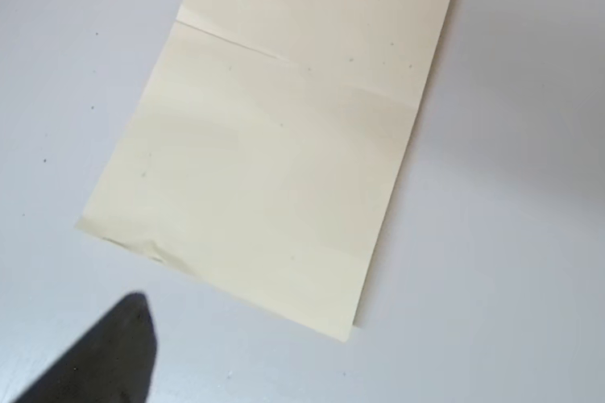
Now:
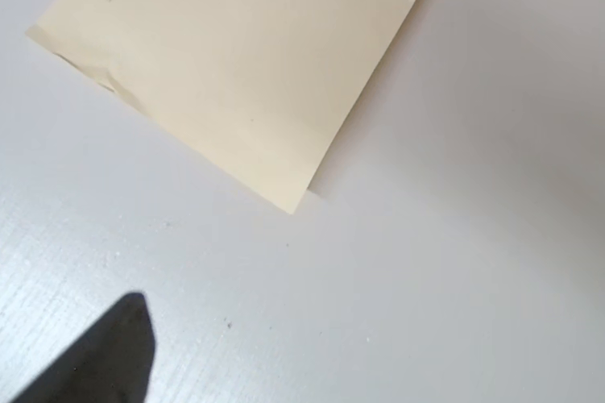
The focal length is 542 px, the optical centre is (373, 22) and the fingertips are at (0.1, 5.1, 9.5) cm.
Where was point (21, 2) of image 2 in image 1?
[66, 193]
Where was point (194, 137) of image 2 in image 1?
[239, 286]
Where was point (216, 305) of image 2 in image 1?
out of view
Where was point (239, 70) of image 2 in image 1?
[269, 212]
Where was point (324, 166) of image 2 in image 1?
[366, 290]
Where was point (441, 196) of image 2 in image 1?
[484, 290]
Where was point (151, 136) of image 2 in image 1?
[199, 295]
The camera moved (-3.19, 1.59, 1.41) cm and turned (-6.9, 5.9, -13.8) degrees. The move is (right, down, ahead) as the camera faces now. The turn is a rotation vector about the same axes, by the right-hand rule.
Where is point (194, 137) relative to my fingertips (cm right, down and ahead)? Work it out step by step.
Same point in image 1: (239, 286)
Lens distortion: small
With the camera's turn undone = (239, 286) rotated by (6.9, -5.9, 13.8) degrees = (135, 173)
Shift in x = 135 - 194 = -59 px
Pixels from centre = 135 - 373 = -238 px
Depth = (focal length * move right - pixels from centre * move ahead) / shift = (542 * (-3.19) - (-238) * 1.41) / (-59) = (-1728.98 - (-335.58)) / (-59) = -1393.4 / (-59) = 23.6 cm
Right of the camera ~ -7.8 cm
Down from the camera ~ 4.7 cm
Offset = (right, down, depth) - fingertips = (-7.8, 4.7, 23.6) - (0.1, 5.1, 9.5) = (-7.9, -0.4, 14.1) cm
Is that point where the fingertips would close? no
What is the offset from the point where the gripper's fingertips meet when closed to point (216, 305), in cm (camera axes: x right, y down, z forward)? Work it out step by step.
Same point in image 1: out of view, so can't triangulate
Estimated depth ~ 23.4 cm
Right of the camera ~ -6.8 cm
Down from the camera ~ 11.4 cm
Offset = (right, down, depth) - fingertips = (-6.8, 11.4, 23.4) - (0.1, 5.1, 9.5) = (-6.9, 6.3, 13.9) cm
Is that point where the fingertips would close? no
